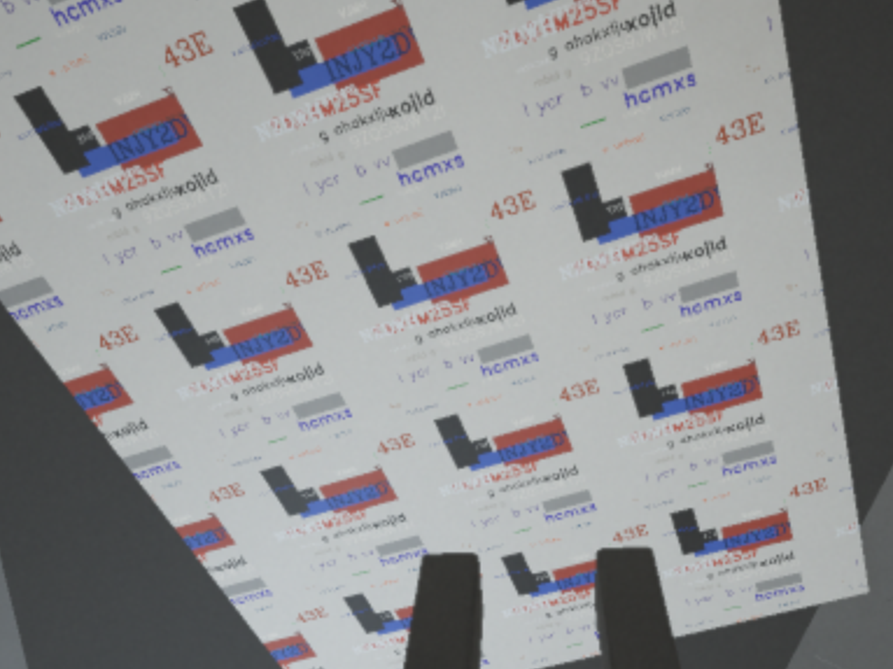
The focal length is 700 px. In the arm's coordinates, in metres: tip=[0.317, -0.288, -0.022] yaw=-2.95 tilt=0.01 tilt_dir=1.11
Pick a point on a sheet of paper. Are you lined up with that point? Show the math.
Sheet of paper: at (378, 145)
Going straight down, the gripper lands at: (534, 372)
Offset right in the image ≈ -0.036 m
Offset up in the image ≈ 0.064 m
Image right, in the arm's axes = (cos(yaw), sin(yaw)) = (cos(-2.95), sin(-2.95)) = (-0.982, -0.190)
Image up, in the arm's axes = (-sin(yaw), cos(yaw)) = (0.190, -0.982)
Move = offset right * image right + offset up * image up = -0.036 * (-0.982, -0.190) + 0.064 * (0.190, -0.982) = (0.048, -0.056) m
Goal = tip + move = (0.317, -0.288) + (0.048, -0.056) = (0.365, -0.344) m
Distance to move = sqrt(0.048^2 + (-0.056)^2) = 0.074 m
Lined up (within 0.02 m)? 0.074 >= 0.02, so no
